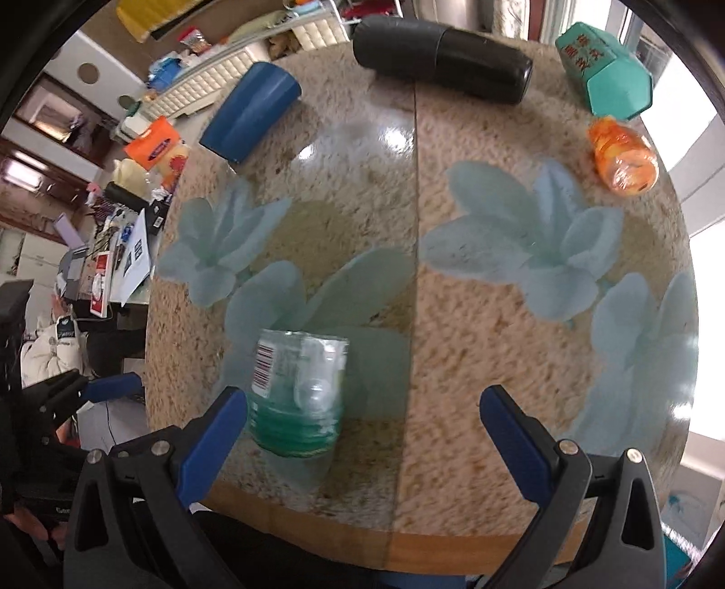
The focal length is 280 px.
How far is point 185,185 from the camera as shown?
298 mm

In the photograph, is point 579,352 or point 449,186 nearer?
point 579,352

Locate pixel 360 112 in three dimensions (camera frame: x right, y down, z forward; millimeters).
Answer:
(-5, -207, 242)

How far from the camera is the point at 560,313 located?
175 mm

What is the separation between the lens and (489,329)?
18.8cm

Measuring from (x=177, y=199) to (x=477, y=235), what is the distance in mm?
370

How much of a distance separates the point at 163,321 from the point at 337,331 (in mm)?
228

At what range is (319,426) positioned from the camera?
15.8 centimetres

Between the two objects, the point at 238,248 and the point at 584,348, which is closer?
the point at 584,348

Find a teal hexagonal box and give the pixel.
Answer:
(601,68)

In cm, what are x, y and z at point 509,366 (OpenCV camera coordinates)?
(10.5, 4.2, 18.0)

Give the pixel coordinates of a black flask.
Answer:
[441,59]

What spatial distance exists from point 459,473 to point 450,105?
13.25 inches

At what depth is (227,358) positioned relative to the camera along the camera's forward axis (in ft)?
0.783

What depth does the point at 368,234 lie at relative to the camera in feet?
0.722

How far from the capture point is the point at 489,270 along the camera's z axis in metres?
0.193

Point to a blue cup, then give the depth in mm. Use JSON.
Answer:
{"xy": [252, 117], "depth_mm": 230}

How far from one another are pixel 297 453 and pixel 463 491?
0.435ft

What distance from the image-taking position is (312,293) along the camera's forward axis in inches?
8.86

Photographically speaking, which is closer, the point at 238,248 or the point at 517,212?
the point at 517,212

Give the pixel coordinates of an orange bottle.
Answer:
(622, 156)
